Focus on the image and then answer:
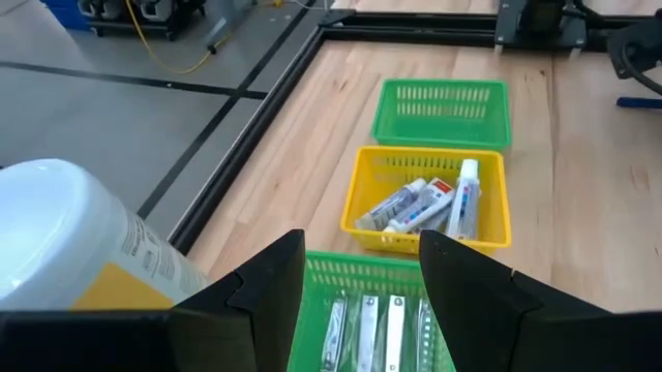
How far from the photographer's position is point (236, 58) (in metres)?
2.335

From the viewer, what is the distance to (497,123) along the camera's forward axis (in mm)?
399

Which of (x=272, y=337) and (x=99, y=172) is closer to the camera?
(x=272, y=337)

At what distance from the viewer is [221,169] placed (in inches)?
17.82

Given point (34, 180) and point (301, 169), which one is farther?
point (301, 169)

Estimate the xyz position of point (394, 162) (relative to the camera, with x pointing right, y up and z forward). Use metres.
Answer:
(0.070, 0.030, 0.386)

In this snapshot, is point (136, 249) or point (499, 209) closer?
point (136, 249)

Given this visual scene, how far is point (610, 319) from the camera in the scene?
41mm

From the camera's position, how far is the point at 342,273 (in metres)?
0.322

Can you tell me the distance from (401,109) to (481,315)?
0.429m

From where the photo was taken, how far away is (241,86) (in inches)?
83.04

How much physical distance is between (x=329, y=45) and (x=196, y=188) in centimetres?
122.6

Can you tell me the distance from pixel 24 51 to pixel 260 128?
12.240 feet

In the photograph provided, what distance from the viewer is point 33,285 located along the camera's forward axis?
15.7 centimetres

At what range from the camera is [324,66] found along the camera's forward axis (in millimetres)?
592

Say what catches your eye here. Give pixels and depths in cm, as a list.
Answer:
- green bin (356, 271): 31.4 cm
- canister (71, 248): 16.9 cm

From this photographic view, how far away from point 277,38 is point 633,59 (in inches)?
93.61

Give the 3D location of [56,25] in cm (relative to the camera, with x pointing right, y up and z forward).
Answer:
(-265.2, 156.5, 317.0)
